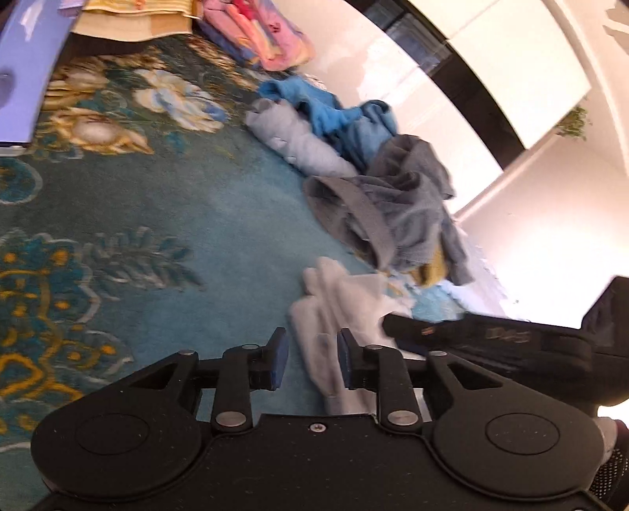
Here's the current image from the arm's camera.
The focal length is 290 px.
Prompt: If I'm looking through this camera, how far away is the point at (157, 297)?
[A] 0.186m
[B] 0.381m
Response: A

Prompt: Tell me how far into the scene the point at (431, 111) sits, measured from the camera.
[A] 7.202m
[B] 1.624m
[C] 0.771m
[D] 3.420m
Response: B

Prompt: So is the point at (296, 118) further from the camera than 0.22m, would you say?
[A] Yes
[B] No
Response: A

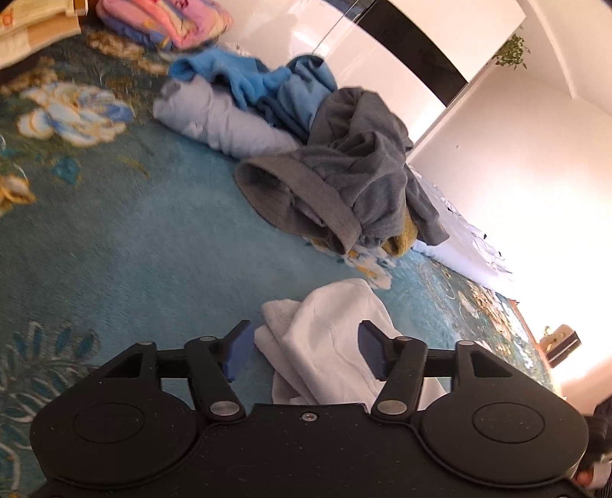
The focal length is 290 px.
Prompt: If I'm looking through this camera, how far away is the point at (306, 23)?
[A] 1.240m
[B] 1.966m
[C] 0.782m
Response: A

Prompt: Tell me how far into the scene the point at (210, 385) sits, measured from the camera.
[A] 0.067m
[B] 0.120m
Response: A

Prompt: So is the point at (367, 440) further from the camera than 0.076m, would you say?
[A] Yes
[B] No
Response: B

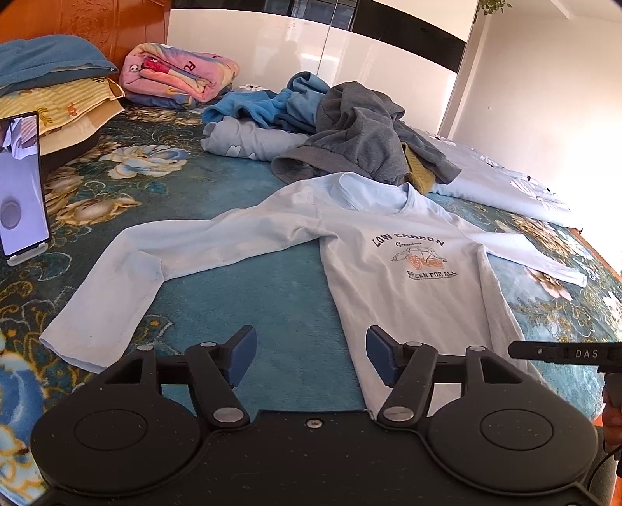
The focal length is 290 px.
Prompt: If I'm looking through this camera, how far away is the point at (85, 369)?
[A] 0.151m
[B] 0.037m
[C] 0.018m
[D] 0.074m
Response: A

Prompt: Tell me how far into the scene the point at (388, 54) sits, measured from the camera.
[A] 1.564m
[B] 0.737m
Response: A

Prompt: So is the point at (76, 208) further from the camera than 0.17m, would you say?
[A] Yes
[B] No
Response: A

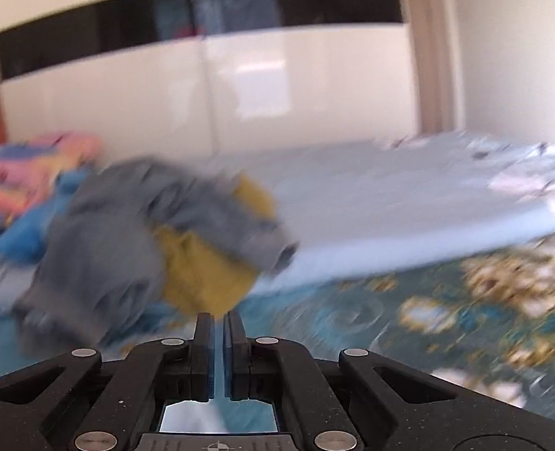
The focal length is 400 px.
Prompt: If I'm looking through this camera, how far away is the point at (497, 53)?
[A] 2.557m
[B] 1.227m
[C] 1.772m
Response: A

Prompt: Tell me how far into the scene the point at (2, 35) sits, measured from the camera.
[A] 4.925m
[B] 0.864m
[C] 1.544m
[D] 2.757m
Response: C

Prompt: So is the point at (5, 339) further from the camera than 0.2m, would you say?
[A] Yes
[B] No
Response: A

